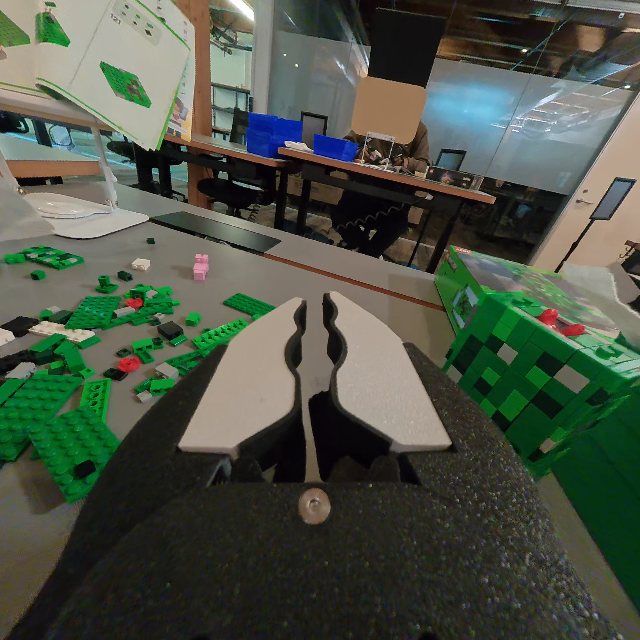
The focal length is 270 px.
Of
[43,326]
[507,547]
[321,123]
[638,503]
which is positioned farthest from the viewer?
[321,123]

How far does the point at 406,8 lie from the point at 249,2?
1.919 meters

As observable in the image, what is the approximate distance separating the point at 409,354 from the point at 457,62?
4154mm

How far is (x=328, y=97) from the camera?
3.370m

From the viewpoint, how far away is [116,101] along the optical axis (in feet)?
1.243

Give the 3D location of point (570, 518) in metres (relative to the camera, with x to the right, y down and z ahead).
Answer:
(0.185, 0.147, 0.201)

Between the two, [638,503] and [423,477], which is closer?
[423,477]

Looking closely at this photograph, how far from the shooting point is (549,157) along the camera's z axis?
296.7 cm

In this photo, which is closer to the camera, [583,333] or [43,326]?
[583,333]

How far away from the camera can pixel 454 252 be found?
1.606ft

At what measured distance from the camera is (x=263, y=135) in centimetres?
164.4

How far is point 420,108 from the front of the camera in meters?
1.318

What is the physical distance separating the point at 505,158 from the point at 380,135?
258.5 centimetres

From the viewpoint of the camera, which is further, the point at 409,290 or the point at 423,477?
the point at 409,290

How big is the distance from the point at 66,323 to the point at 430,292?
0.520 metres

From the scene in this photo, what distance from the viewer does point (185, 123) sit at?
1.488 ft

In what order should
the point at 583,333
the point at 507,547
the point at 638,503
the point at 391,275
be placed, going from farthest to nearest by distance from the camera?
the point at 391,275
the point at 638,503
the point at 583,333
the point at 507,547

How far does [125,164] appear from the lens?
3723 millimetres

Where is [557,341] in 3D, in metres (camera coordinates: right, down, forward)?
(0.103, 0.009, 0.117)

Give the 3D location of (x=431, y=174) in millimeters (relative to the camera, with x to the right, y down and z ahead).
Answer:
(703, -917, 1707)

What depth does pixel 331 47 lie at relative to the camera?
3.153 metres

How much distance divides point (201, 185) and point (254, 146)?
2.272 ft
